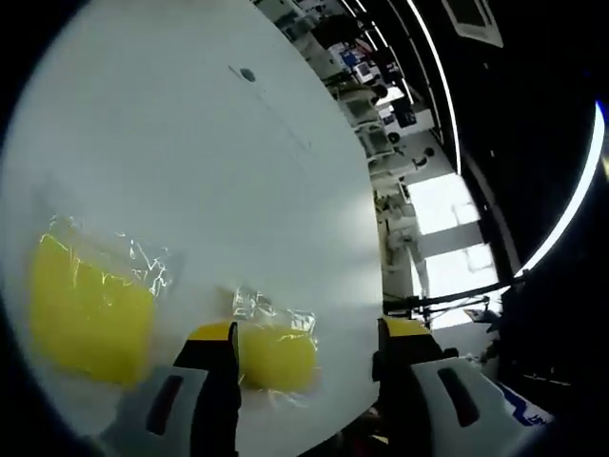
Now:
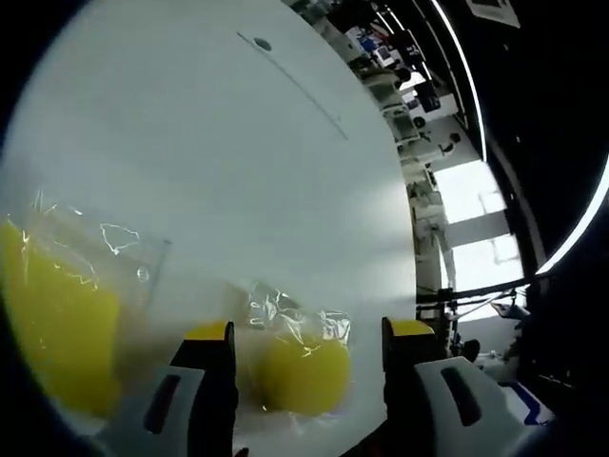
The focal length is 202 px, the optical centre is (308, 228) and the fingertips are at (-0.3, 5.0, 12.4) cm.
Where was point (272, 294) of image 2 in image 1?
[252, 293]
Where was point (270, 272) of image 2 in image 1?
[251, 276]
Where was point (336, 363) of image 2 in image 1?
[302, 350]
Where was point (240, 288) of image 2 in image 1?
[229, 289]
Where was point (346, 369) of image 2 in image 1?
[312, 356]
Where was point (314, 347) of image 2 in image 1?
[285, 335]
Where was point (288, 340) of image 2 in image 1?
[264, 327]
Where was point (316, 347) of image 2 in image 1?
[286, 335]
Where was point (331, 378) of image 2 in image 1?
[299, 362]
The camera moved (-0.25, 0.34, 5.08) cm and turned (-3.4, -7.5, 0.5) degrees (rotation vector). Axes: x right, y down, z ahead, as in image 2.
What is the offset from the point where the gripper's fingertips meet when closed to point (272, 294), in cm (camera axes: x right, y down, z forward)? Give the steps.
Match in image 1: (252, 293)
Lens distortion: too large to triangulate
Depth by eye ≈ 16.1 cm
Right of the camera ≈ -3.1 cm
Down from the camera ≈ 5.6 cm
From the fingertips = (right, down, depth) − fingertips = (-3.1, 5.6, 16.1) − (-0.3, 5.0, 12.4) = (-2.8, 0.6, 3.7) cm
Would closing now pinch that exact spot? no
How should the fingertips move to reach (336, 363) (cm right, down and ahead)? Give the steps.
Match in image 1: (302, 350)
Lens distortion: too large to triangulate
Depth by eye ≈ 14.2 cm
Right of the camera ≈ 2.4 cm
Down from the camera ≈ 11.4 cm
From the fingertips = (right, down, depth) − fingertips = (2.4, 11.4, 14.2) − (-0.3, 5.0, 12.4) = (2.7, 6.4, 1.8) cm
Would closing now pinch that exact spot? no
